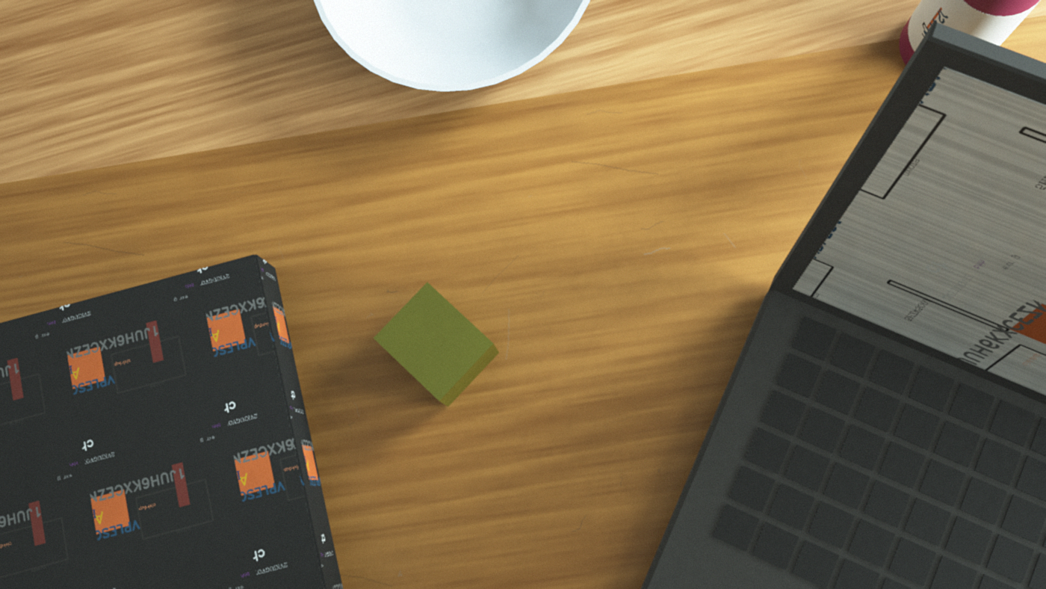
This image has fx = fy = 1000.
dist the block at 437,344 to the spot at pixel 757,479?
approx. 15.9 cm
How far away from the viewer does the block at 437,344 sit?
approx. 46.0 cm
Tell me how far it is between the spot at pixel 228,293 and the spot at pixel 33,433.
approx. 11.0 cm
